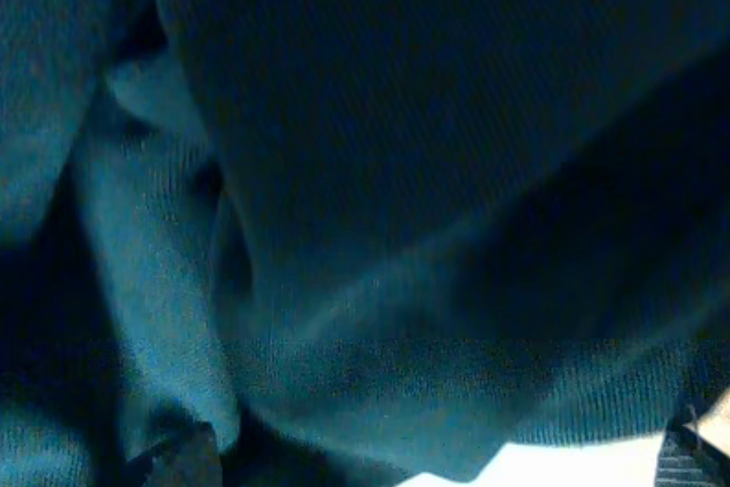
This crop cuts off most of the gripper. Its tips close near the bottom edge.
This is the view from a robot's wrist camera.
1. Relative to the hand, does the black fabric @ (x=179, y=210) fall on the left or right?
left
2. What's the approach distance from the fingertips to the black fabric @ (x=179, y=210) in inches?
~0.6 in
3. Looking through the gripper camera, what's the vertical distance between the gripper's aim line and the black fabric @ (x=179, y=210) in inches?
1.5 in up
